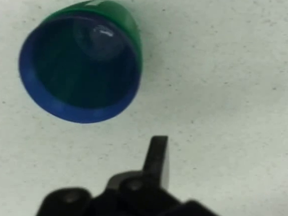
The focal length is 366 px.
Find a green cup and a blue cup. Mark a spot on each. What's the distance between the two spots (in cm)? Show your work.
Green cup: at (119, 17), depth ≈ 26.7 cm
Blue cup: at (42, 89), depth ≈ 26.3 cm
Offset across the image ≈ 7.6 cm
Depth offset = 26.7 − 26.3 = 0.4 cm
Total distance = √(offset across the image² + depth offset²) = √(7.6² + 0.4²) = 7.6 cm
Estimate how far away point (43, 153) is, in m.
0.39
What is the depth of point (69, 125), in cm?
37.3
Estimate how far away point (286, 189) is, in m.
0.42
